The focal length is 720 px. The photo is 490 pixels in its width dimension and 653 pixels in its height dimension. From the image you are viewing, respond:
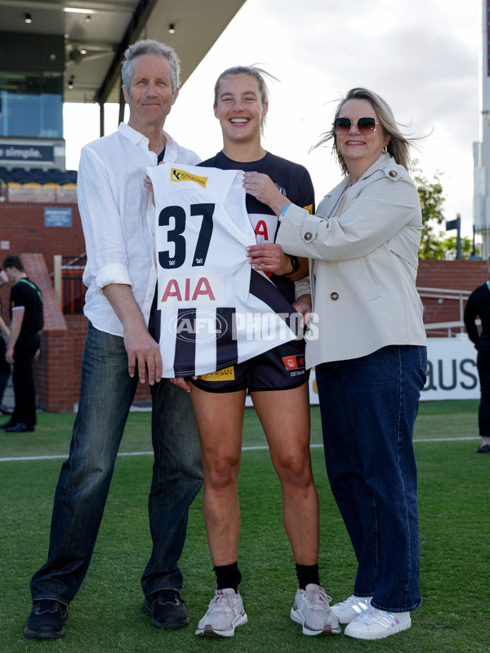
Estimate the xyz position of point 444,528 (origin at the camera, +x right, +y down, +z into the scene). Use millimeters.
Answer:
(1119, 1133, 4047)

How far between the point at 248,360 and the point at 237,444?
0.33 m

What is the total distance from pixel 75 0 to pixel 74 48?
4.90 meters

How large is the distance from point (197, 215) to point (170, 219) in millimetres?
102

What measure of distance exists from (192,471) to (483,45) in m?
48.4

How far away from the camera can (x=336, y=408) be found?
2787 mm

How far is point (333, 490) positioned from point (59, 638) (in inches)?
45.7

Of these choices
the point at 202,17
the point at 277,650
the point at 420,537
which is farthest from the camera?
the point at 202,17

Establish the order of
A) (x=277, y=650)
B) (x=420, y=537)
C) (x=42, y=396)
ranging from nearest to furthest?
(x=277, y=650) < (x=420, y=537) < (x=42, y=396)

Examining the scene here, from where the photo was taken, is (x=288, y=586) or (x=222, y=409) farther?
(x=288, y=586)

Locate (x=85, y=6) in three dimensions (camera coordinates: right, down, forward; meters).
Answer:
(-5.02, -10.05, 22.69)

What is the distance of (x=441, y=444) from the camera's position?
7289 millimetres

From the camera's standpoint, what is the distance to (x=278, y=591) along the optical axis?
10.2ft

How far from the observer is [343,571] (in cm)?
335

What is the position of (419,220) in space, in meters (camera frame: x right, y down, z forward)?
(0.66, -0.40, 2.71)

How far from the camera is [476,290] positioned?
716cm

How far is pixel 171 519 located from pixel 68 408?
849 cm

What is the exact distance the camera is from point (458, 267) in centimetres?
1798

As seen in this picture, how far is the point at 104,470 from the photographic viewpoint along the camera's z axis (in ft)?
8.89

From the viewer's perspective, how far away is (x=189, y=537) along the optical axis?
397cm

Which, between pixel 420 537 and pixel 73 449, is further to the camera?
pixel 420 537

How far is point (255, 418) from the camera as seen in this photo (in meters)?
9.60

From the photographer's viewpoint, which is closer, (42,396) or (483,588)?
(483,588)
